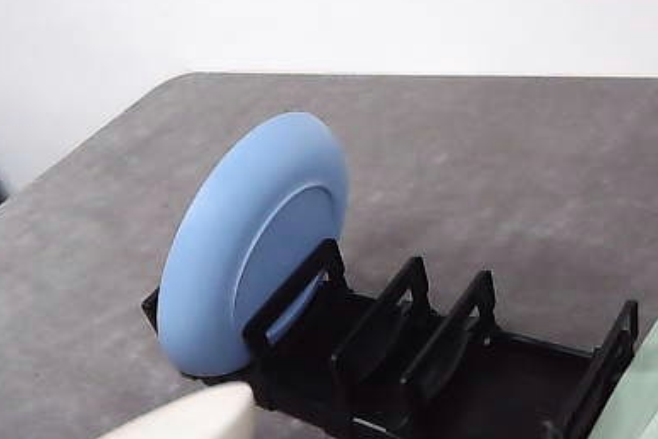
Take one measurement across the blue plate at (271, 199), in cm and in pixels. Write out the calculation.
True size ~ 18.4 cm
Opposite edges: (167, 354), (327, 130)
Apparent size = sqrt((327 - 167)**2 + (354 - 130)**2) = 275 px
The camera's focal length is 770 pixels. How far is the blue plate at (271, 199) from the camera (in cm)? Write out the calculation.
Depth = focal length * true size / apparent size = 770 * 18.4 / 275 = 51.5 cm
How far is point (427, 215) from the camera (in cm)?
68.0
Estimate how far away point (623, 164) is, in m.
0.646
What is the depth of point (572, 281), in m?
0.562
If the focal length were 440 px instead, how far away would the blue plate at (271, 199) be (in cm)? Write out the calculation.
Depth = focal length * true size / apparent size = 440 * 18.4 / 275 = 29.4 cm
